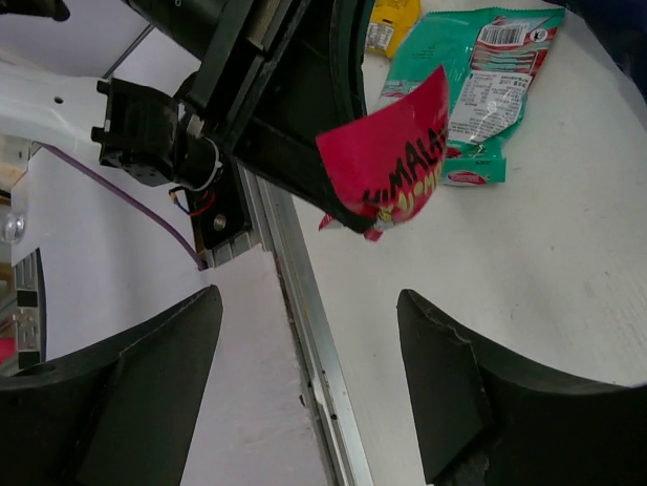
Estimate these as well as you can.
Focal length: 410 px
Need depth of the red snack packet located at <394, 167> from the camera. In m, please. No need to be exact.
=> roughly 0.18 meters
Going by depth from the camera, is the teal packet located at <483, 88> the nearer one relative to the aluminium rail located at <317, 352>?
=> yes
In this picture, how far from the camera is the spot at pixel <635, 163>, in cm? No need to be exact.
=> roughly 28 centimeters
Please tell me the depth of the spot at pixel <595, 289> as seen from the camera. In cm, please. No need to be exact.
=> roughly 28 centimeters
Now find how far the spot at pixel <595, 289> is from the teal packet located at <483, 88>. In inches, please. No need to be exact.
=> roughly 7 inches
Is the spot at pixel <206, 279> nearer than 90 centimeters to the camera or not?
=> yes
